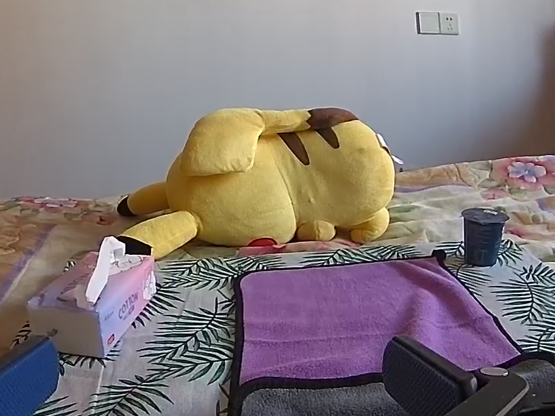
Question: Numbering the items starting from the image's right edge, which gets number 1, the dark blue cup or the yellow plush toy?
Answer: the dark blue cup

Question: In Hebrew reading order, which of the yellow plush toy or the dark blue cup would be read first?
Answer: the dark blue cup

